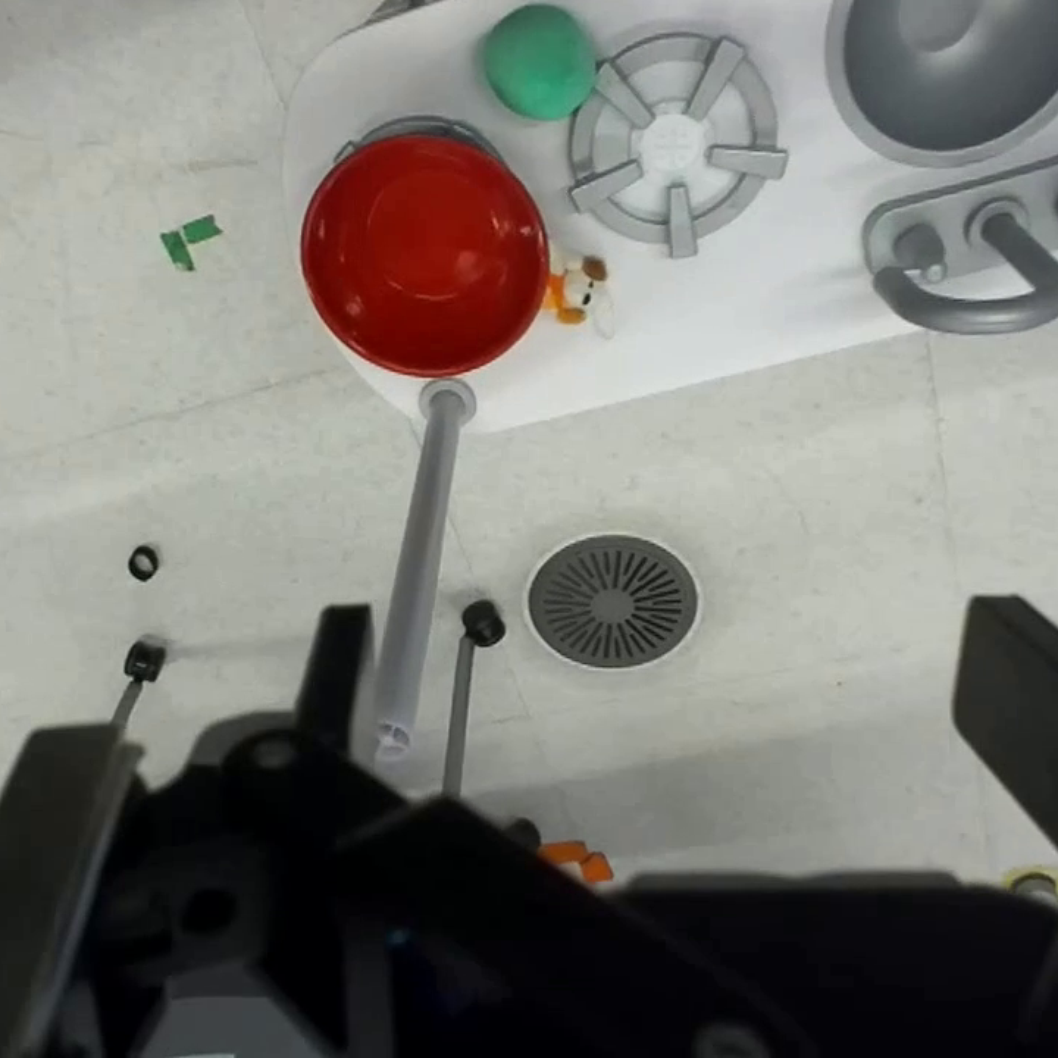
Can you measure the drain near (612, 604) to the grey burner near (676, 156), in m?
0.831

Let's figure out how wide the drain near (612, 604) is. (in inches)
9.1

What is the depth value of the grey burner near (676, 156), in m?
0.710

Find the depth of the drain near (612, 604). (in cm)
146.3

